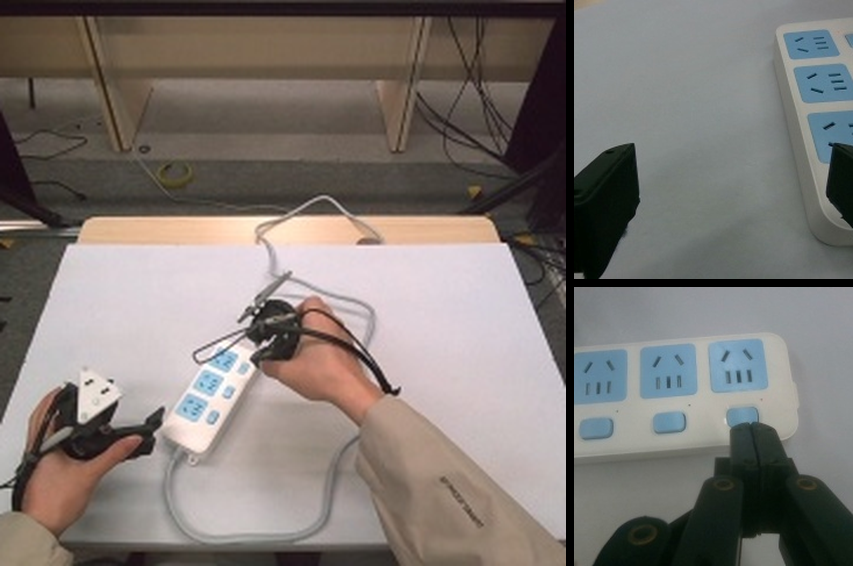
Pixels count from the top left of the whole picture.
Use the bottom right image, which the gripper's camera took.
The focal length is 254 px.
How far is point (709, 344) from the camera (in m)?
0.156
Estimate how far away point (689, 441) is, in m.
0.142
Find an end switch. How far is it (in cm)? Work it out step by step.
Position in the image: (742, 416)
Edges: (726, 418), (758, 413)
Apparent span = √((758 - 726)² + (418 - 413)²) = 32 px
Physical span ≈ 1.9 cm
Depth = focal length × physical span / apparent span = 254 × 1.9 / 32 = 15.1 cm
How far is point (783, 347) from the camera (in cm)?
15.6
